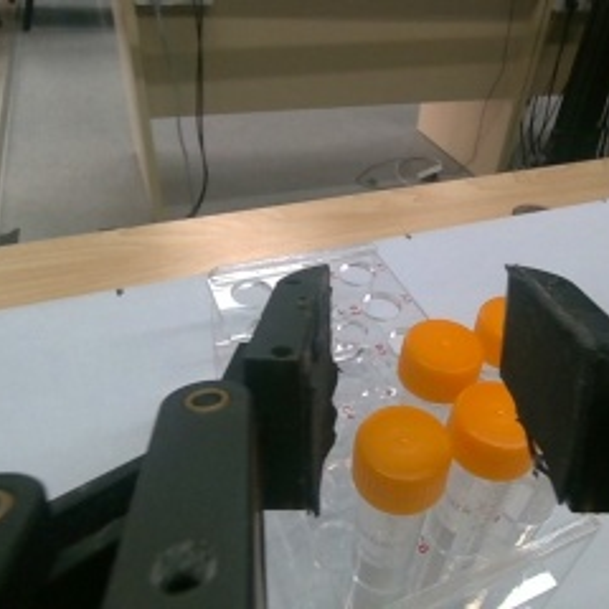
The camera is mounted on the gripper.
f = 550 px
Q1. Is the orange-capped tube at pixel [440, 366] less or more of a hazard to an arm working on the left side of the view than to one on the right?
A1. Less

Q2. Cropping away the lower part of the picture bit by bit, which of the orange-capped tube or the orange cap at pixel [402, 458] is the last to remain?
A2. The orange-capped tube

